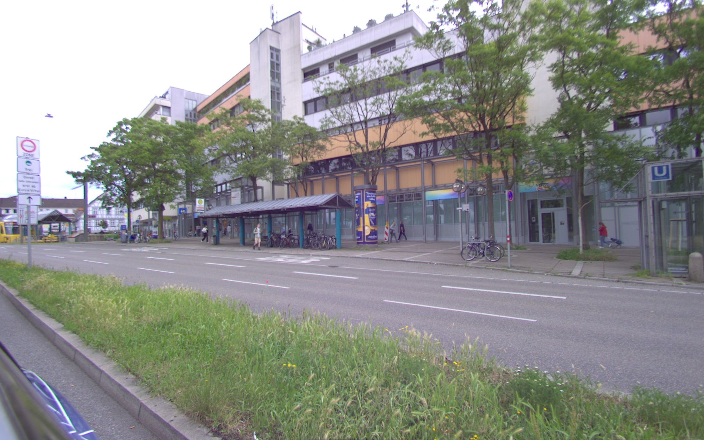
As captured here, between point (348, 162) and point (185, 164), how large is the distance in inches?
673

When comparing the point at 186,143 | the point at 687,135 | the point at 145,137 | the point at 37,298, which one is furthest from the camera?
the point at 186,143

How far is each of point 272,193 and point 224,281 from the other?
107 feet

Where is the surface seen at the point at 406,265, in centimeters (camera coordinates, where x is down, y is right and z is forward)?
(204, 272, 1654)

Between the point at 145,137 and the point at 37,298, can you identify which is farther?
the point at 145,137

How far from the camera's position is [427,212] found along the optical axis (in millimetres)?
30990

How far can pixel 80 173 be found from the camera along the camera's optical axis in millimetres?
39741

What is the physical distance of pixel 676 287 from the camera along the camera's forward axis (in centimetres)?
979

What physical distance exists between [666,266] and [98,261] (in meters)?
23.6

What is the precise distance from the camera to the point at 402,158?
3322 cm

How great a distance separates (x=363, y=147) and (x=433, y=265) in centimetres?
1597

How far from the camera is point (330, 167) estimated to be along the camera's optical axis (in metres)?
40.9

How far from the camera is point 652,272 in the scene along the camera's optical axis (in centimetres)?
1137

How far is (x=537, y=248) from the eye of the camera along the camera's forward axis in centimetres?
2219

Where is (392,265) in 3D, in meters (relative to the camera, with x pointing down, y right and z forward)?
(2.04, 2.07, 16.33)

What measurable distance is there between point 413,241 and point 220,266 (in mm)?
19023

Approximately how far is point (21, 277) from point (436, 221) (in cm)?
2650

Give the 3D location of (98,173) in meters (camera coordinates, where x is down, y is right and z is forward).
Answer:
(-4.60, -26.22, 38.66)

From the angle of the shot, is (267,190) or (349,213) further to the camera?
(267,190)

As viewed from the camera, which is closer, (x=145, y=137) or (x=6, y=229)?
(x=145, y=137)

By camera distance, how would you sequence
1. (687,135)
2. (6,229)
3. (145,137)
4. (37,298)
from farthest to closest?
(6,229), (145,137), (687,135), (37,298)

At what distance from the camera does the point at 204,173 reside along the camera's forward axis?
125ft

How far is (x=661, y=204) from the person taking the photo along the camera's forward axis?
1179cm
